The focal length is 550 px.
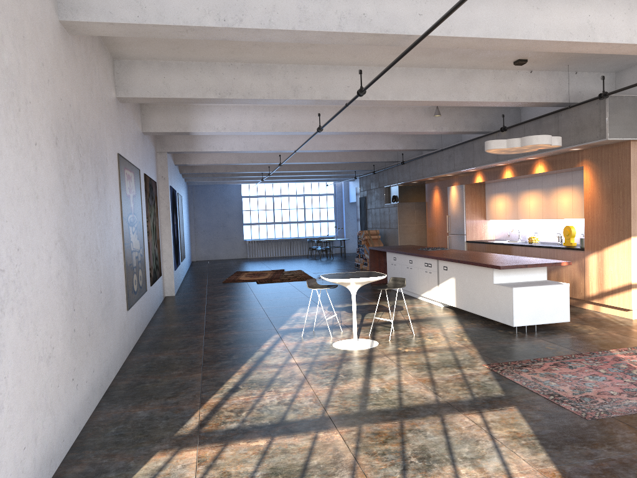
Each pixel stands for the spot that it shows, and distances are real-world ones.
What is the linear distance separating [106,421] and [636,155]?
788cm

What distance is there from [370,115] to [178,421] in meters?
8.00

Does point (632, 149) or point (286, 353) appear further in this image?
point (632, 149)

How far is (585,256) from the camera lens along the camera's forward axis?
9.33 metres

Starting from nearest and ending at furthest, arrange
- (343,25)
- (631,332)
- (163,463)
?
(163,463) → (343,25) → (631,332)

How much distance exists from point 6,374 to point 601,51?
6.40 metres

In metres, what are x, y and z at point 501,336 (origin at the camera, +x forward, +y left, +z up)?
(7.63, -2.21, -1.18)

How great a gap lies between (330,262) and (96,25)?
674 inches

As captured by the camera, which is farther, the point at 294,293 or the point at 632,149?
the point at 294,293

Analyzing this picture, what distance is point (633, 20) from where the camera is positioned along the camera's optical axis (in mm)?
5923

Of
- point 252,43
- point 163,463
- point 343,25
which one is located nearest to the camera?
point 163,463

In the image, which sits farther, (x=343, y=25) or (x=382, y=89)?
(x=382, y=89)

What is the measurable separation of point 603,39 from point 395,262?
24.1 feet

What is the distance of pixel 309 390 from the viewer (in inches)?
218

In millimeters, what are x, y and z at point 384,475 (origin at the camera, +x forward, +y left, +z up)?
(3647, -285, -1487)

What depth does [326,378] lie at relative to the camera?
19.4ft

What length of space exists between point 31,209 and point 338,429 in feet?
9.19

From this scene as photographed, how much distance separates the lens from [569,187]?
10.5 metres

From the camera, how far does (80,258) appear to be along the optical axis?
4972 millimetres

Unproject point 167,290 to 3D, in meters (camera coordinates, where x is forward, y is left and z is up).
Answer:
(13.38, 4.23, -0.95)

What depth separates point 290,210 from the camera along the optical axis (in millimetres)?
27152

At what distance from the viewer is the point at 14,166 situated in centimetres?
340

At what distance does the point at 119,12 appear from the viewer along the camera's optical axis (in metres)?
4.74
